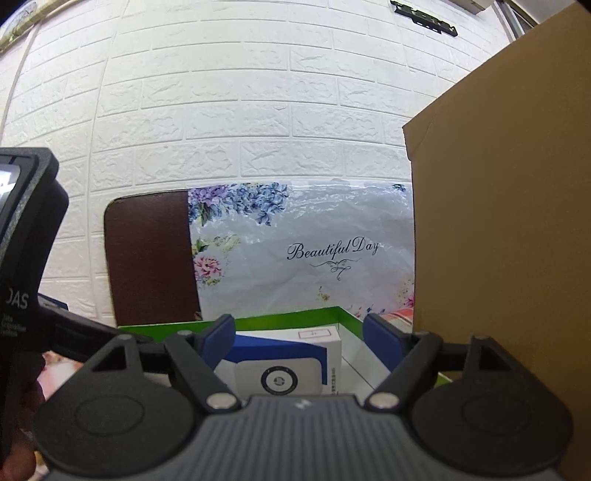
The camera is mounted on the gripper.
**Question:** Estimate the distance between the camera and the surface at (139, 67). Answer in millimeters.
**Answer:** 376

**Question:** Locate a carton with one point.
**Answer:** (284, 366)

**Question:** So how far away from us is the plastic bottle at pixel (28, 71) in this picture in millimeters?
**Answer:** no plastic bottle in this image

